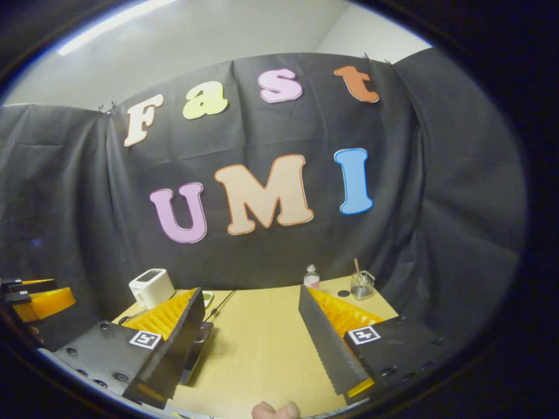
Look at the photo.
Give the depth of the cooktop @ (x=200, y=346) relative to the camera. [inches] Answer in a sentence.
The distance from the camera to the cooktop @ (x=200, y=346) is 14.9 inches.

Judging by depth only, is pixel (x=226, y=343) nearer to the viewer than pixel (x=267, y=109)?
Yes

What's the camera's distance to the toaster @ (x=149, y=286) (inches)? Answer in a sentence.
Seen from the camera, the toaster @ (x=149, y=286) lies at a depth of 23.2 inches.

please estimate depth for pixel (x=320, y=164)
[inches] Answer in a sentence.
In this image, the depth of pixel (x=320, y=164) is roughly 29.5 inches.

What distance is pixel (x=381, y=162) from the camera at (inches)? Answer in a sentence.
The camera is separated from pixel (x=381, y=162) by 29.5 inches.

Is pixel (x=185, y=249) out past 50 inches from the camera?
No

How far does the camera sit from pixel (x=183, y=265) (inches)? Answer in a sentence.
From the viewpoint of this photo, pixel (x=183, y=265) is 31.9 inches away.

